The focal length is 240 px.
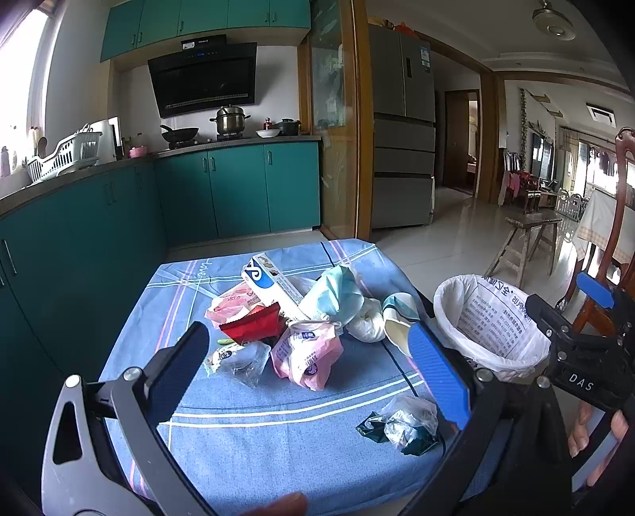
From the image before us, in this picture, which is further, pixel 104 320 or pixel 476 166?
pixel 476 166

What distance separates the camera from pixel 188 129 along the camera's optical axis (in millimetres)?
1628

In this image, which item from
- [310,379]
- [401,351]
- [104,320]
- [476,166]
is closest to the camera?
[310,379]

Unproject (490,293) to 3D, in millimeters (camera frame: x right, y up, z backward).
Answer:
(437, -91, -457)

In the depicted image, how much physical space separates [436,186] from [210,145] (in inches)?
170.10

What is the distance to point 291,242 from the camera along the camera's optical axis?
6.227 ft

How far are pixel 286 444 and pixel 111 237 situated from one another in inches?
46.43

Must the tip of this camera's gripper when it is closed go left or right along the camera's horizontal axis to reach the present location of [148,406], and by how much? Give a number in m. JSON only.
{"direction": "left", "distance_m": 0.050}

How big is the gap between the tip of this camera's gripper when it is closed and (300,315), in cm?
19.9

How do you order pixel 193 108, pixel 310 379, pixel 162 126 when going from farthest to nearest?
pixel 193 108
pixel 162 126
pixel 310 379

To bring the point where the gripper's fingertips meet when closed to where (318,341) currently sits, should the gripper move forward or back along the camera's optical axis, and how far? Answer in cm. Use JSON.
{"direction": "forward", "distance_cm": 12.3}

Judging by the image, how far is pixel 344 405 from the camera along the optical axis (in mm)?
238

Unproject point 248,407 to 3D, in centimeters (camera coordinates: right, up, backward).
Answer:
(-6.8, -17.4, -23.6)

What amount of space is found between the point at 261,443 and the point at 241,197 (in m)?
1.799

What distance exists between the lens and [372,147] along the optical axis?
1.448 metres

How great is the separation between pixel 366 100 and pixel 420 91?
91.8 cm

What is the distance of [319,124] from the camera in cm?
179.8

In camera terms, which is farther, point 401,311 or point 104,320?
point 104,320

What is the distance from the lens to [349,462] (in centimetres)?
17.2

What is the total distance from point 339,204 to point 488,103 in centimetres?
384.3

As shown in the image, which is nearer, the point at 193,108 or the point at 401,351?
the point at 401,351

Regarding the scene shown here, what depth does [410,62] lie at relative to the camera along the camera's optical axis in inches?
57.33

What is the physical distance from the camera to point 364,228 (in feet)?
5.534

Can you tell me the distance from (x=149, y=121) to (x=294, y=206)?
1.658 metres

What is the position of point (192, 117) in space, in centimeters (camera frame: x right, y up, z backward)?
(-106.4, 127.6, -180.9)

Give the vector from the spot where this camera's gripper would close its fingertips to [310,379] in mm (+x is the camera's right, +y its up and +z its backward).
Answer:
(3, -97, -105)

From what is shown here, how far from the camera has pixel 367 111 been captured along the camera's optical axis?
124.6cm
